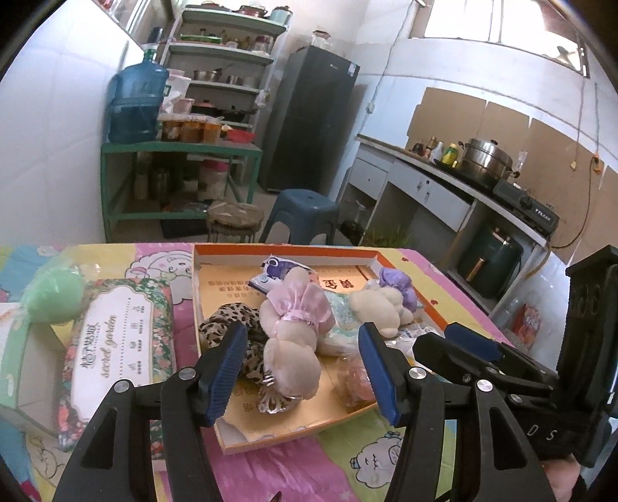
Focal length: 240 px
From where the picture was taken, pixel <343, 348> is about 20.5cm away.
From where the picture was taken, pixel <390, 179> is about 112.3cm away.
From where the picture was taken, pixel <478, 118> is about 99.9cm away.
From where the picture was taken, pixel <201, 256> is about 27.2cm away.
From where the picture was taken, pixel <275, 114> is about 190.5cm away.
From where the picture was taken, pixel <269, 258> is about 28.3cm away.
